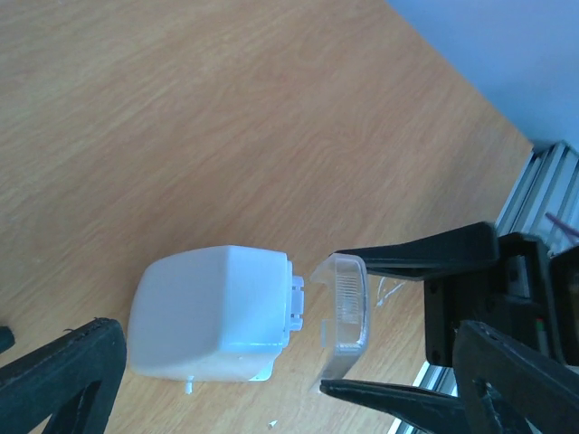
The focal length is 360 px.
The spot at pixel (500, 254) and the spot at pixel (293, 302): which of them is farther from the lens?
Answer:
spot at pixel (500, 254)
